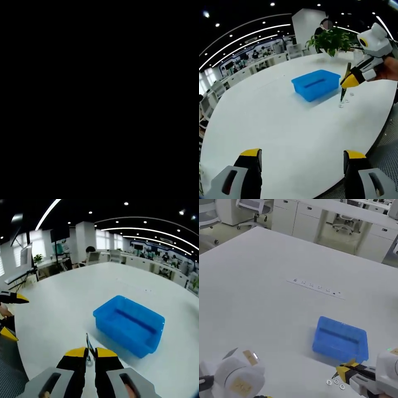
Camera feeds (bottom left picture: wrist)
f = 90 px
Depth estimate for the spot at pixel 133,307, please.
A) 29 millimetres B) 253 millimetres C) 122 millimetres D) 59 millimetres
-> B) 253 millimetres
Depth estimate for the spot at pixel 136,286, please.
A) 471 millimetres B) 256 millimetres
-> A) 471 millimetres
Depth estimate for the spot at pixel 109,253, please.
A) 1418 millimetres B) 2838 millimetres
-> B) 2838 millimetres
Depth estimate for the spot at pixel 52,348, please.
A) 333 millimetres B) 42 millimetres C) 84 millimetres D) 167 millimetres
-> D) 167 millimetres
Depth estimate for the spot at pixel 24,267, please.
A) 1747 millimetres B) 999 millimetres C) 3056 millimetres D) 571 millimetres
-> D) 571 millimetres
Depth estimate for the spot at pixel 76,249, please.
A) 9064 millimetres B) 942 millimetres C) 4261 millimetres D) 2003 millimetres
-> C) 4261 millimetres
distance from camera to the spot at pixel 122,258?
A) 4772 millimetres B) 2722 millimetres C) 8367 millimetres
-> B) 2722 millimetres
